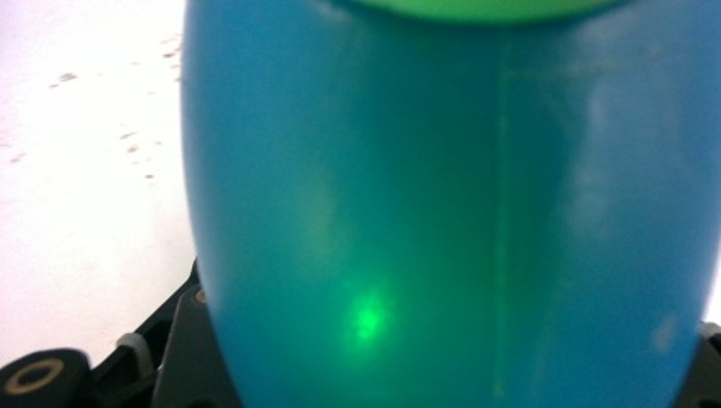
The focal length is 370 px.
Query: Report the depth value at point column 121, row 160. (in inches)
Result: 8.5 in
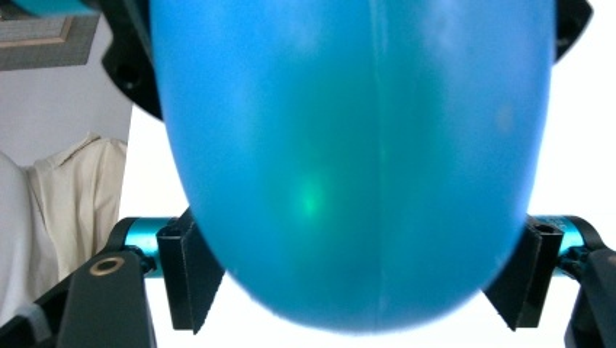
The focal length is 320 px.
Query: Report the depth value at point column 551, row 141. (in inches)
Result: 9.3 in
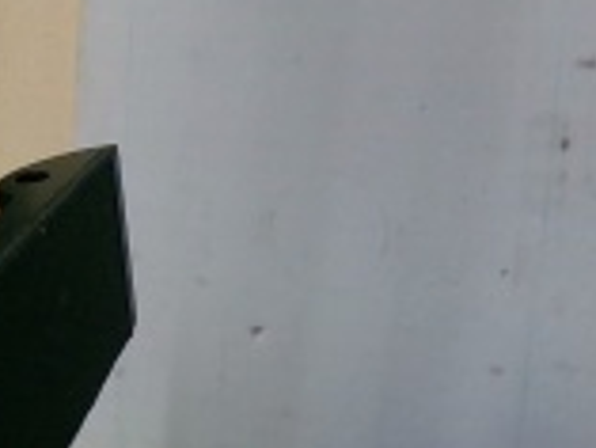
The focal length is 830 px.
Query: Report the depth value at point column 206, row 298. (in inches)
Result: 14.3 in
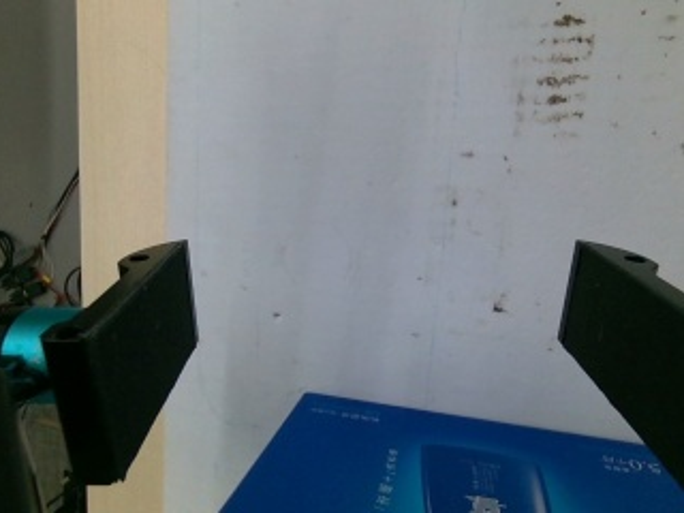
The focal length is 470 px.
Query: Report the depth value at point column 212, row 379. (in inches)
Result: 14.3 in
